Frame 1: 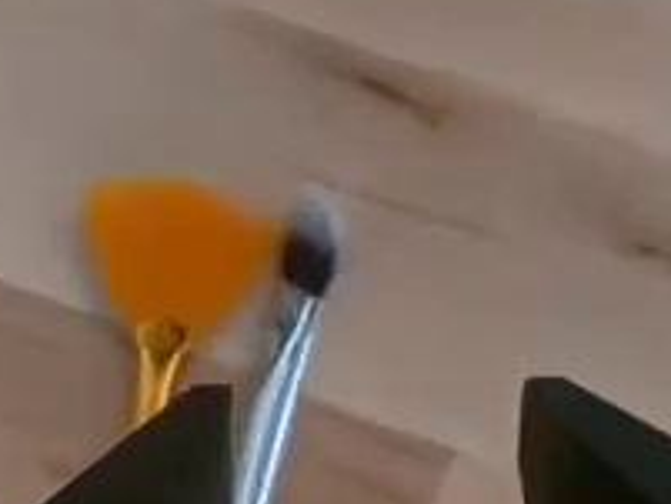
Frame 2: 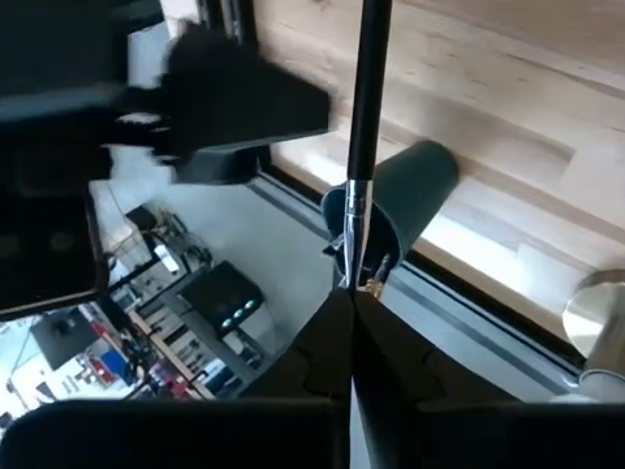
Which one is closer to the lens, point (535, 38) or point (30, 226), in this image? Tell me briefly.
Closer: point (30, 226)
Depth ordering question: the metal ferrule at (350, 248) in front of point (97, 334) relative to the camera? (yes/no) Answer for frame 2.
Yes.
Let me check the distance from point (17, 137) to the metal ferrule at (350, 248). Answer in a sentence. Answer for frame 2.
They're about 113 mm apart.
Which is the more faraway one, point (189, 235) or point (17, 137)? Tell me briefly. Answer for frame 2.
Probably point (189, 235).
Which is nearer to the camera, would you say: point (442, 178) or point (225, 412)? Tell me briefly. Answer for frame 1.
point (225, 412)
